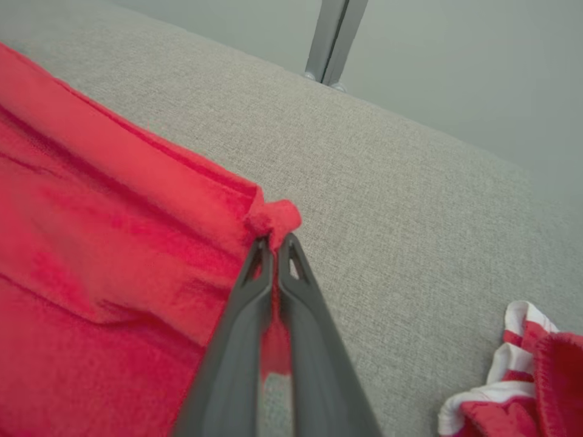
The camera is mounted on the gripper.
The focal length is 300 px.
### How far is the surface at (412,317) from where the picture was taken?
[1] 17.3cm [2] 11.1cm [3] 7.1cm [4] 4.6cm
[1]

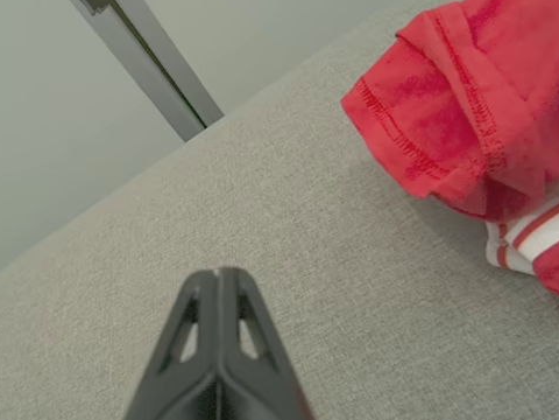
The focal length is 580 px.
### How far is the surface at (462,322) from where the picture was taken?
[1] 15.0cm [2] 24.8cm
[2]

